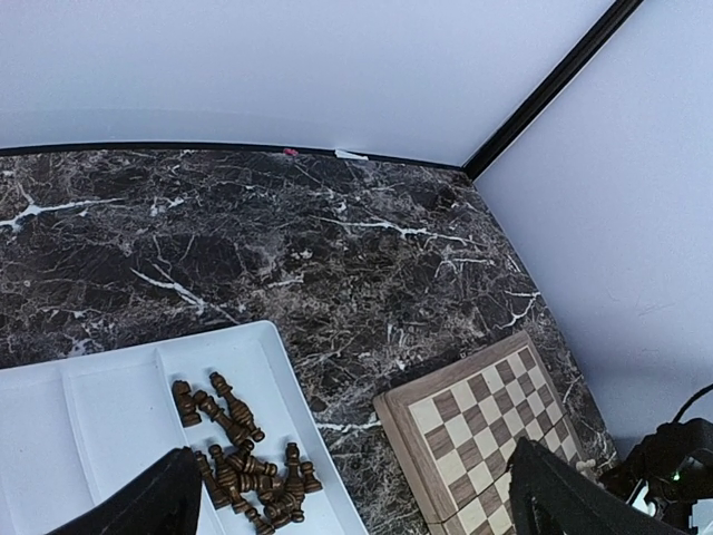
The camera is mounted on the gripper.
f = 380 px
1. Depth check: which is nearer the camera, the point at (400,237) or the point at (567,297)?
point at (400,237)
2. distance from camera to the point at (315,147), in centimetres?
58.4
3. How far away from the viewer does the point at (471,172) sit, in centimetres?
81.6
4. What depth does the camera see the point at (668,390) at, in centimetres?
50.1
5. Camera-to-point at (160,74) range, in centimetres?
36.1
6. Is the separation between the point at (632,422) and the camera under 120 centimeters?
yes
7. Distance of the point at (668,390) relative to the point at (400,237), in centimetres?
57.9
